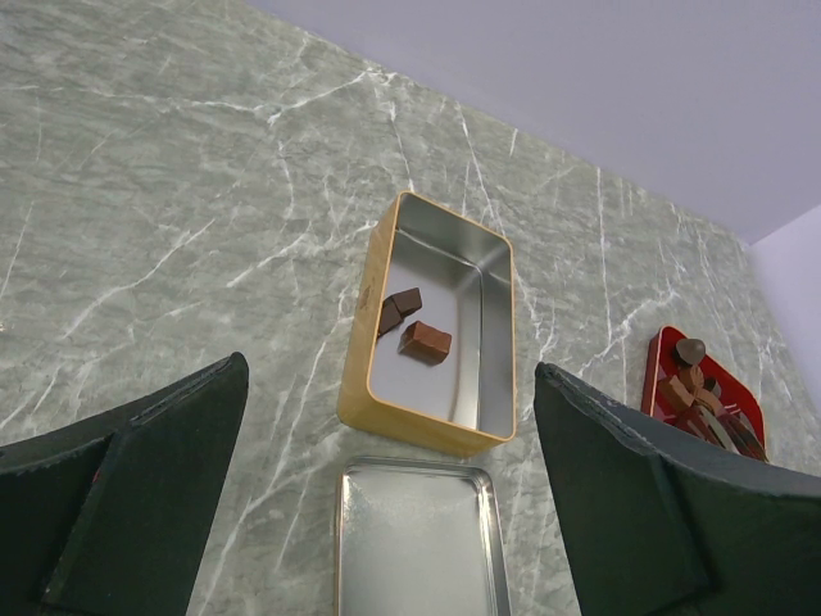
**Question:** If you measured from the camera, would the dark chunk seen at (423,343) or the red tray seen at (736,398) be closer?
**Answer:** dark chunk

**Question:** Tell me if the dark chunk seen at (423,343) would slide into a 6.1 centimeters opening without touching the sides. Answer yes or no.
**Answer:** Yes

